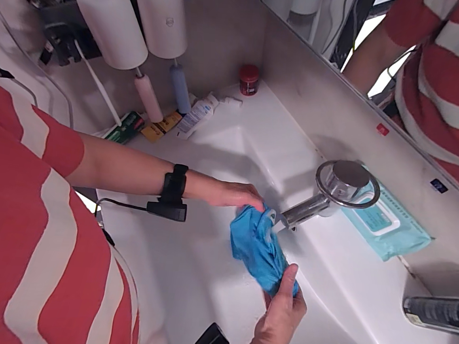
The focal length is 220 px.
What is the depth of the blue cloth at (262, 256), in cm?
45.6
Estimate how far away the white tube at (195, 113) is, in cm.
59.6
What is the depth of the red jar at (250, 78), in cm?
65.0
